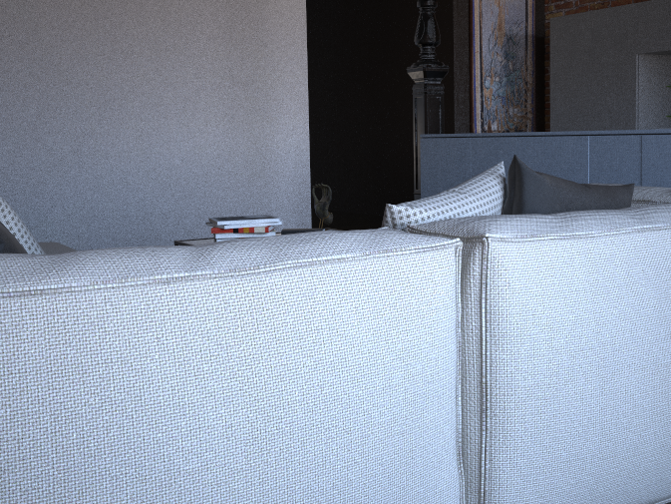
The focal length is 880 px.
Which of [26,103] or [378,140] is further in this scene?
[378,140]

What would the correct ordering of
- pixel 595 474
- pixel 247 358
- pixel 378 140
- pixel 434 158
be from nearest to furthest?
pixel 247 358, pixel 595 474, pixel 434 158, pixel 378 140

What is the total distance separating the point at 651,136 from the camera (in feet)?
12.4

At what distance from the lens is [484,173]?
2.19 m

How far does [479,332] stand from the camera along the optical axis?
5.54 feet

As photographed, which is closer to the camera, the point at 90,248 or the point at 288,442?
the point at 288,442

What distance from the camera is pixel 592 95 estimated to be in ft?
23.2

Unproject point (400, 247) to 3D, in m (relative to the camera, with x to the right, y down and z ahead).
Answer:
(0.12, -0.01, 1.58)

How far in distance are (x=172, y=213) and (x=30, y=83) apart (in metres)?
1.39

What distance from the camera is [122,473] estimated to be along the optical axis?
1.29m

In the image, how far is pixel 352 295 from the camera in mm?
1506

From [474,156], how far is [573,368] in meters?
3.20

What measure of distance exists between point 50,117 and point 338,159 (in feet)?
13.7

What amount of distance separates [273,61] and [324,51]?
3026 millimetres

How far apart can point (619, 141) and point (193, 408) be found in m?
3.08

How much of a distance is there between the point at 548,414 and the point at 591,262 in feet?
1.04

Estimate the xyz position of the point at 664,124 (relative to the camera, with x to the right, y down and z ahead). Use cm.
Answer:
(259, -100, 687)

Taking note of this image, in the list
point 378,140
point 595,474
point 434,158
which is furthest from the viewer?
point 378,140

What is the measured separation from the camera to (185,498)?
1341 mm

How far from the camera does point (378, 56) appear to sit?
29.6 ft

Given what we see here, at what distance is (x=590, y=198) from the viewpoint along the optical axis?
2190 mm

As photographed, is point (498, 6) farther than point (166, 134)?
Yes

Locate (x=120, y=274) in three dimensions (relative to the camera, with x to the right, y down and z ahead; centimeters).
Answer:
(-32, 3, 135)
